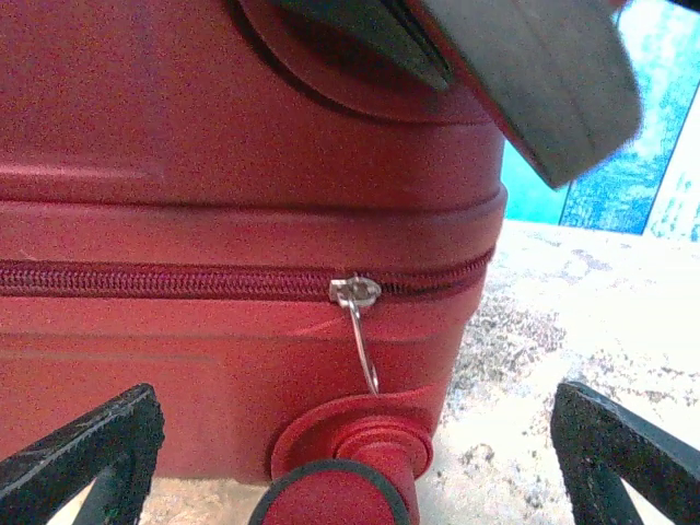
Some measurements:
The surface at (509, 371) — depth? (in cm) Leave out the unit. 28.1
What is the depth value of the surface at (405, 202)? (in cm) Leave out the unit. 12.0
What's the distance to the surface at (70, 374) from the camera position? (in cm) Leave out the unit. 15.4
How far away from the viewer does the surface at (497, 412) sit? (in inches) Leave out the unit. 9.8
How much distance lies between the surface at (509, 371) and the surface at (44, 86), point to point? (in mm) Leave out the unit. 278
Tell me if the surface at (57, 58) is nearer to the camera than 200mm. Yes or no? Yes.
